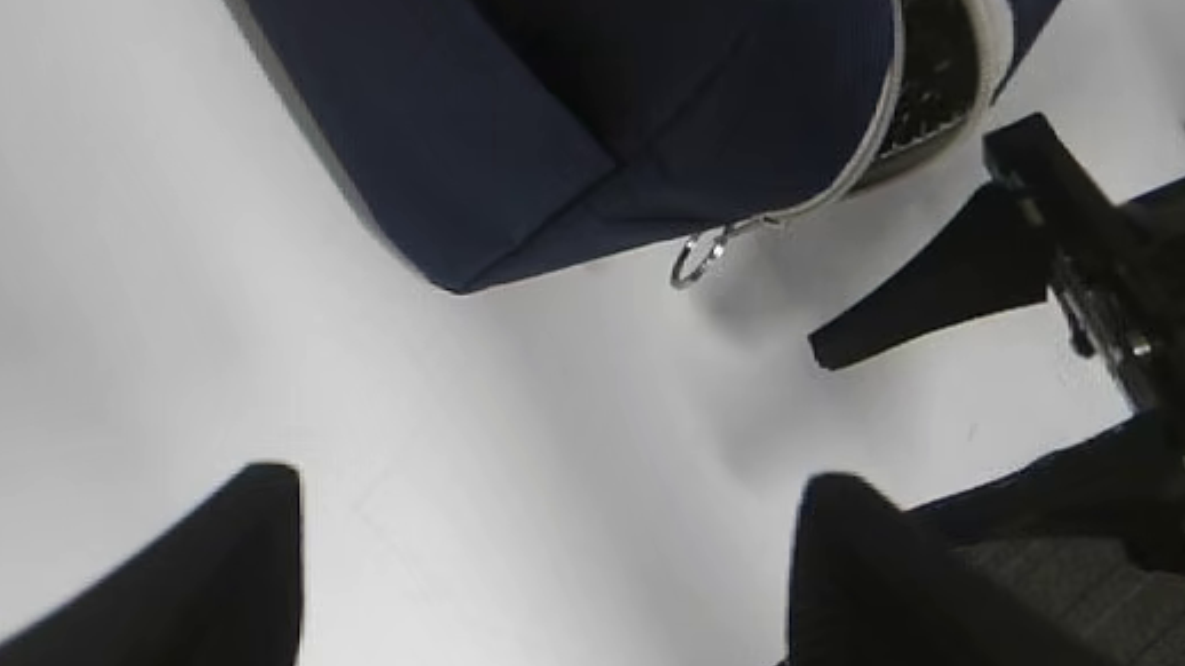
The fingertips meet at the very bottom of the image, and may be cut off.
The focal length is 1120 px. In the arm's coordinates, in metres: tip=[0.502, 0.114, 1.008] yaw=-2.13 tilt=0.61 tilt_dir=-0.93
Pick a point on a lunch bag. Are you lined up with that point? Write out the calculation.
Lunch bag: at (566, 33)
Spot straight below the gripper: (369, 573)
Offset right in the image ≈ 0.026 m
Offset up in the image ≈ 0.117 m
Image right, in the arm's axes = (cos(yaw), sin(yaw)) = (cos(-2.13), sin(-2.13)) = (-0.531, -0.848)
Image up, in the arm's axes = (-sin(yaw), cos(yaw)) = (0.848, -0.531)
Move = offset right · image right + offset up · image up = 0.026 · (-0.531, -0.848) + 0.117 · (0.848, -0.531) = (0.085, -0.084) m
Goal = tip + move = (0.502, 0.114) + (0.085, -0.084) = (0.587, 0.030) m
Length of the move = √(0.085² + (-0.084)²) = 0.120 m
Lined up (within 0.02 m)? 0.120 ≥ 0.02, so no
